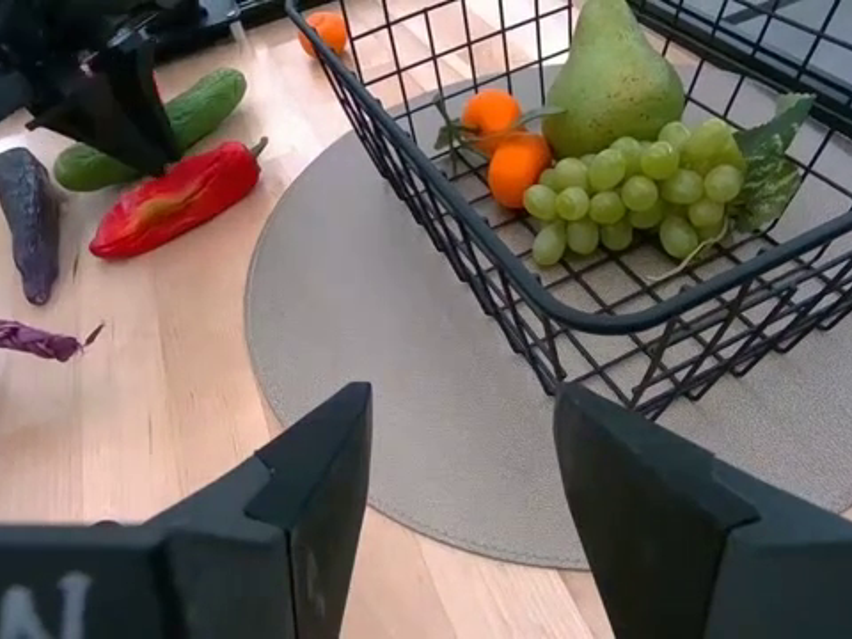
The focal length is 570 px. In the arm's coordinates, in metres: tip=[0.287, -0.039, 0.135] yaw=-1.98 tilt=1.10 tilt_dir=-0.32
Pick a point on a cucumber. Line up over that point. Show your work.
Cucumber: pixel (205, 109)
Going straight down, the gripper lands at: (512, 613)
Error right in the picture: about -0.193 m
Error up in the picture: about 0.357 m
Picture right, in the arm's axes = (cos(yaw), sin(yaw)) = (cos(-1.98), sin(-1.98)) = (-0.398, -0.917)
Picture up, in the arm's axes = (-sin(yaw), cos(yaw)) = (0.917, -0.398)
Move = error right * picture right + error up * picture up = -0.193 * (-0.398, -0.917) + 0.357 * (0.917, -0.398) = (0.404, 0.035) m
Goal = tip + move = (0.287, -0.039) + (0.404, 0.035) = (0.691, -0.004) m
Distance to move = sqrt(0.404^2 + 0.035^2) = 0.406 m
Lined up before the move (within 0.02 m)? 0.406 >= 0.02, so no
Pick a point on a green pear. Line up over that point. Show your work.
Green pear: pixel (622, 71)
Going straight down, the gripper lands at: (512, 613)
Error right in the picture: about 0.083 m
Error up in the picture: about 0.219 m
Picture right, in the arm's axes = (cos(yaw), sin(yaw)) = (cos(-1.98), sin(-1.98)) = (-0.398, -0.917)
Picture up, in the arm's axes = (-sin(yaw), cos(yaw)) = (0.917, -0.398)
Move = error right * picture right + error up * picture up = 0.083 * (-0.398, -0.917) + 0.219 * (0.917, -0.398) = (0.168, -0.163) m
Goal = tip + move = (0.287, -0.039) + (0.168, -0.163) = (0.455, -0.202) m
Distance to move = sqrt(0.168^2 + (-0.163)^2) = 0.234 m
Lined up before the move (within 0.02 m)? 0.234 >= 0.02, so no
